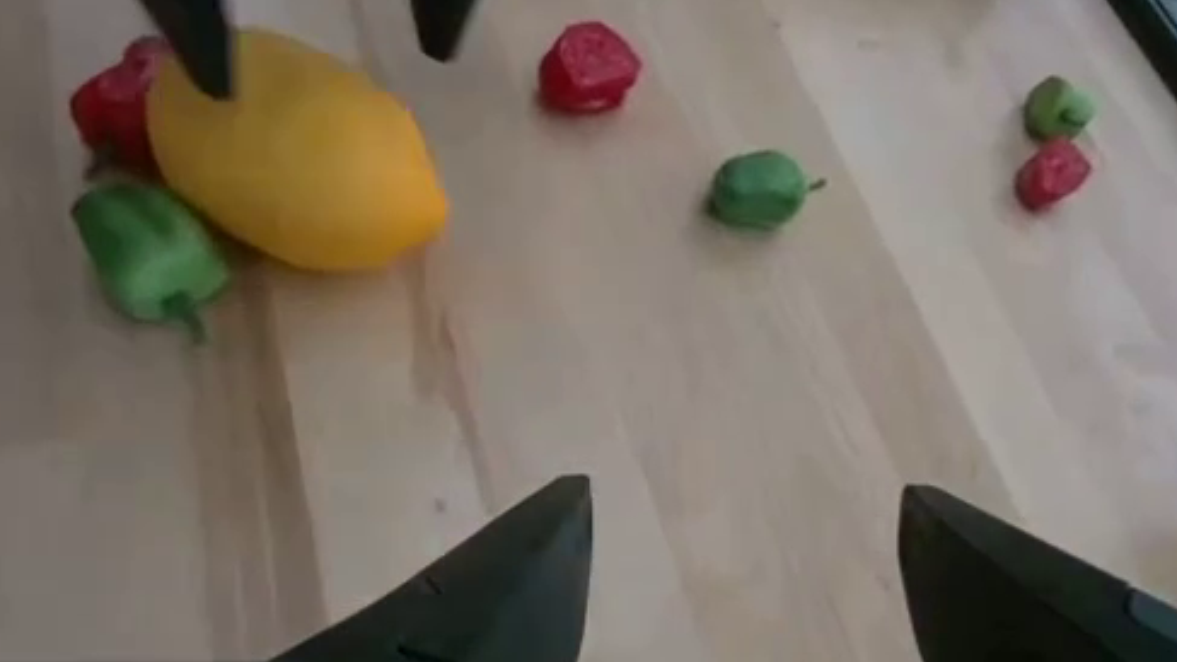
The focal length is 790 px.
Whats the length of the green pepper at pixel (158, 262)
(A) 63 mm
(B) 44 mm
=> (B)
